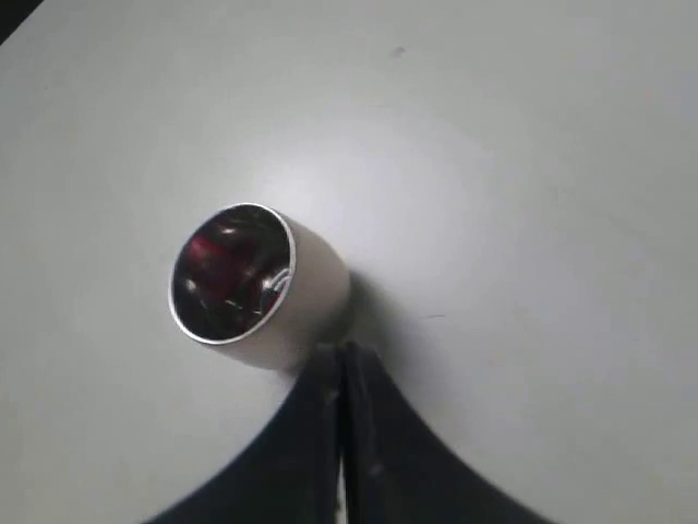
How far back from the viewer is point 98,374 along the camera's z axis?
350 millimetres

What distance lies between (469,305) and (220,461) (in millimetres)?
158

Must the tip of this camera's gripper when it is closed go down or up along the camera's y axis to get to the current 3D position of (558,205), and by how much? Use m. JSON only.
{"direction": "up", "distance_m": 0.048}

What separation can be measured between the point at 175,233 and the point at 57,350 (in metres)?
0.115

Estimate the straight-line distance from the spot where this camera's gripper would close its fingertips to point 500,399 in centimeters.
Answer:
15.1

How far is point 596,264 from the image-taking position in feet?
0.823

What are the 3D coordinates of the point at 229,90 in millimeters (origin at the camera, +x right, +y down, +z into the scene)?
(-87, -109, 397)

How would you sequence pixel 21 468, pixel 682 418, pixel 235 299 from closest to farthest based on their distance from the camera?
pixel 682 418
pixel 235 299
pixel 21 468

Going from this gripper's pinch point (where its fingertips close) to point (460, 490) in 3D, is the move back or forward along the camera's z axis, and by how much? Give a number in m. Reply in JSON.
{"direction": "back", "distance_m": 0.054}

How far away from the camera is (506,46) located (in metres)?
0.313

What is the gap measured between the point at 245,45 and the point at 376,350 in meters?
0.258

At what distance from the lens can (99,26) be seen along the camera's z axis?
0.503 meters

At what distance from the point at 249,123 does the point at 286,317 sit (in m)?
0.192

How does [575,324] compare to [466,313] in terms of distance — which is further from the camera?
[466,313]

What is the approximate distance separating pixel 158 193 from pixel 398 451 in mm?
350

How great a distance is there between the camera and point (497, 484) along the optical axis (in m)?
0.236

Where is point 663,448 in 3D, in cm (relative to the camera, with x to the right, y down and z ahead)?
(12.6, 8.3, 21.6)

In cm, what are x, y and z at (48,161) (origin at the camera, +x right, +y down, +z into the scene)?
(-25.3, -6.6, 45.9)

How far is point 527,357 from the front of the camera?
0.249m

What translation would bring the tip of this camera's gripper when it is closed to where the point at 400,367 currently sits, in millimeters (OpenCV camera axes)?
(27, 33, 151)

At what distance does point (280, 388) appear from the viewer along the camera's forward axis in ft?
0.966

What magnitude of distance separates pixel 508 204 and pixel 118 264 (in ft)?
0.875

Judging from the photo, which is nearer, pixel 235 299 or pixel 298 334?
pixel 298 334

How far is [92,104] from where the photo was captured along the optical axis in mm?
462

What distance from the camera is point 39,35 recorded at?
54.4cm

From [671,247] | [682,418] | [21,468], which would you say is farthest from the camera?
[21,468]
